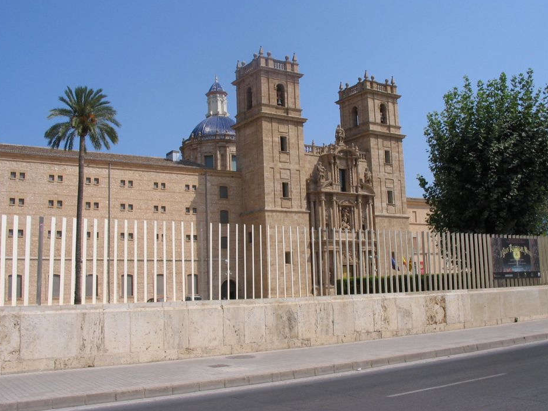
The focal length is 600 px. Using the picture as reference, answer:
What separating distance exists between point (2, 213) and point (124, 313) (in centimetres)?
3314

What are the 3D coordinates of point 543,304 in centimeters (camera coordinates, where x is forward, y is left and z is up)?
(2101, -948, -349)

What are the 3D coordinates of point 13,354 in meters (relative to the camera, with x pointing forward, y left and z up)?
(10.72, 4.68, -2.68)

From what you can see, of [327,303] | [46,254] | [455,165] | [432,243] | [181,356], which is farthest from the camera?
[46,254]

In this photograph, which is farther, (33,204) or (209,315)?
(33,204)

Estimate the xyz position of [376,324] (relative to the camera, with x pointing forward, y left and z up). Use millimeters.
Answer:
(15857, -2717, -3166)

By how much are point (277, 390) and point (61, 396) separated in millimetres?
3251

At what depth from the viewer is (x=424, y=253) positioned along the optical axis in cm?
1738

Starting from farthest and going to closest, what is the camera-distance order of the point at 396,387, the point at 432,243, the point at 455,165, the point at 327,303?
the point at 455,165 → the point at 432,243 → the point at 327,303 → the point at 396,387

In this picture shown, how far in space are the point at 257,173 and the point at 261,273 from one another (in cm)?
3469

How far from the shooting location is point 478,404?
25.2ft

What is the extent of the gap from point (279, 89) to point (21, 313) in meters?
42.8

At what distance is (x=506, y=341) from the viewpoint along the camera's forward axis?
14922mm

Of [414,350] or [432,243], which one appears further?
[432,243]

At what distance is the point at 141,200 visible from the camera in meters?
46.8

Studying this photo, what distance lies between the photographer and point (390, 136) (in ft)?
189

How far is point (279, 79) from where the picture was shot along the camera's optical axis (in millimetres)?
51152

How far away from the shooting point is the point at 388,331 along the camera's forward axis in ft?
52.8

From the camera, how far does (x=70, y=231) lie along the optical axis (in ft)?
38.0

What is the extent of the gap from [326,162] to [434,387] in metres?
44.8

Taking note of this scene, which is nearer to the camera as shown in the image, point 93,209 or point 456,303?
point 456,303

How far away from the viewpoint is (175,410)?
26.4 ft

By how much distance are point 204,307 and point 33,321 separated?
3.50m
